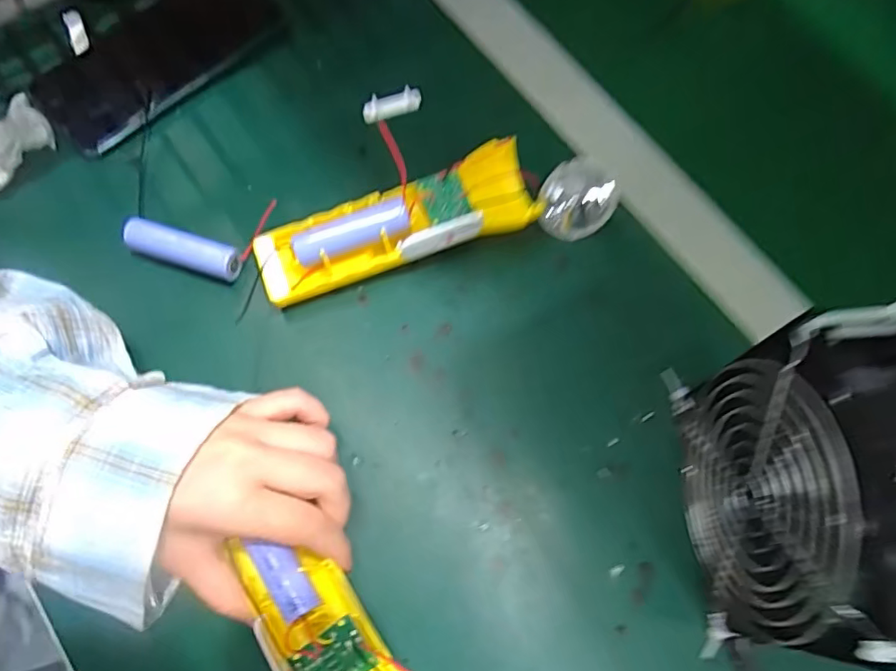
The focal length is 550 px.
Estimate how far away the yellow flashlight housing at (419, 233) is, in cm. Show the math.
Edges: (262, 280), (526, 177)
True size ≈ 16.5 cm
Apparent size = √((526 − 262)² + (280 − 177)²) = 283 px
Distance from the camera = focal length × true size / apparent size = 550 × 16.5 / 283 = 32.1 cm
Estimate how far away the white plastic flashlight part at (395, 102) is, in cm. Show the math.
Edges: (362, 114), (422, 96)
True size ≈ 4.1 cm
Apparent size = √((422 − 362)² + (114 − 96)²) = 63 px
Distance from the camera = focal length × true size / apparent size = 550 × 4.1 / 63 = 35.8 cm
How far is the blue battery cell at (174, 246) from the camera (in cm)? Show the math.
Edges: (122, 231), (242, 269)
True size ≈ 7.3 cm
Apparent size = √((242 − 122)² + (269 − 231)²) = 126 px
Distance from the camera = focal length × true size / apparent size = 550 × 7.3 / 126 = 31.9 cm
